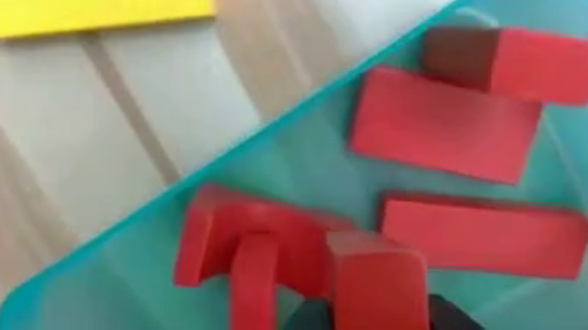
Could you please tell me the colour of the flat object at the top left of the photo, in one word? Yellow
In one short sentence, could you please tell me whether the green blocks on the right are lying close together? The blocks on the right are red, not green, and some of them are close together.
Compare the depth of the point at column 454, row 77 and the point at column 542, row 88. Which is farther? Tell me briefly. The point at column 454, row 77.
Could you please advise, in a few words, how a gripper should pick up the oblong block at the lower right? Grip it gently across its narrow sides.
